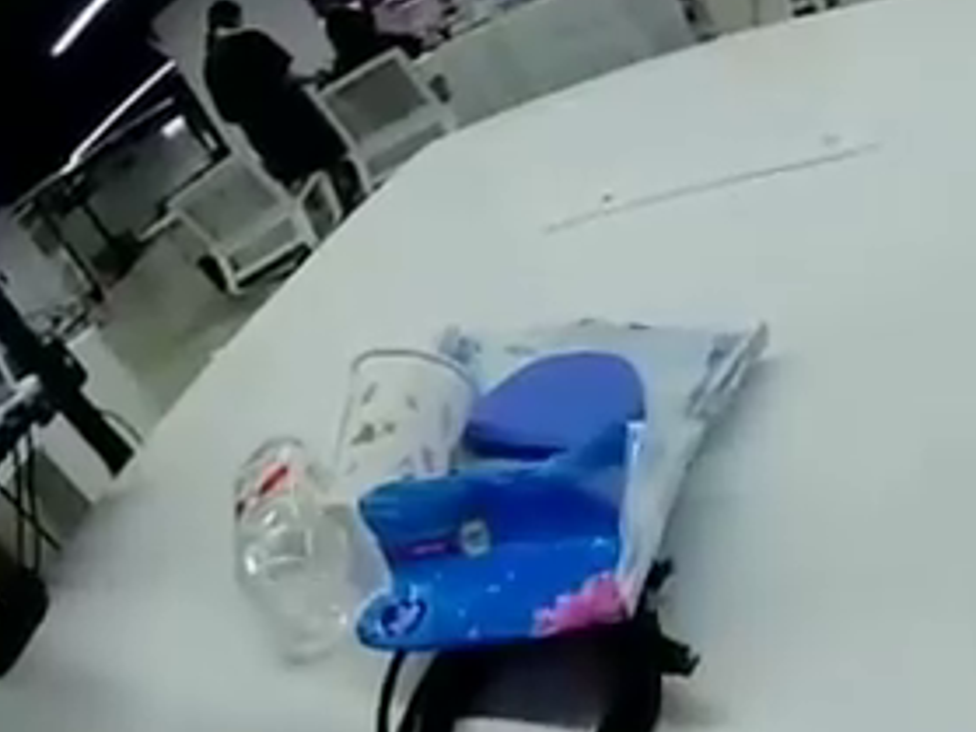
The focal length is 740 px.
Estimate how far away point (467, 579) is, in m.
0.281
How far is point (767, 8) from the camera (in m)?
2.194
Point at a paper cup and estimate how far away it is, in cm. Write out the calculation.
Pixel: (411, 401)
Edges: (345, 414), (457, 442)
Size in the image = sqrt((457 - 345)^2 + (442 - 414)^2) = 115 px
True size: about 5.7 cm
Distance = focal length * true size / size in the image = 740 * 5.7 / 115 = 36.7 cm
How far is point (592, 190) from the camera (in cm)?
65.0
